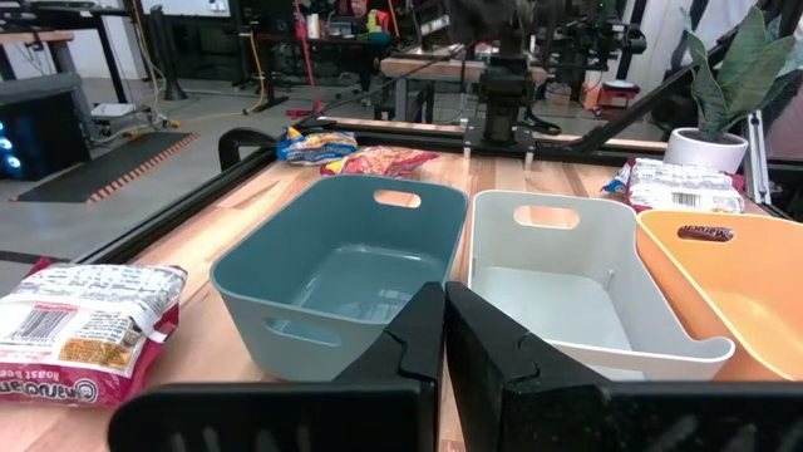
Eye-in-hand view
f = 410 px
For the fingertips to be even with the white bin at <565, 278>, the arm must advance 0.263 metres.
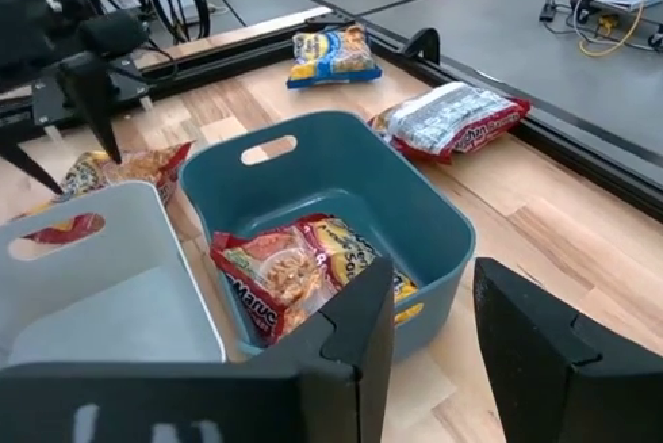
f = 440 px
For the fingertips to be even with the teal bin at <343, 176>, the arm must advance 0.296 metres.
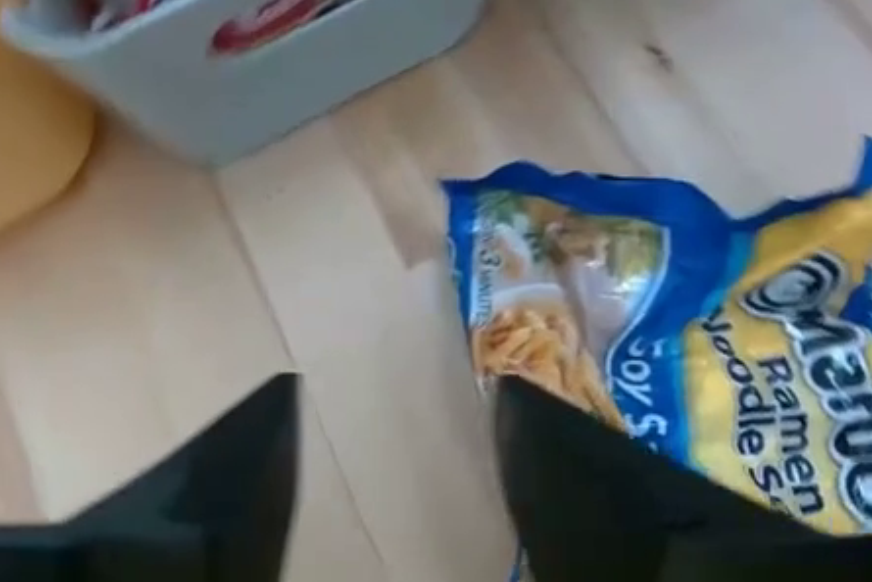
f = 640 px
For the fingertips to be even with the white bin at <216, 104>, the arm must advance 0.094 metres.
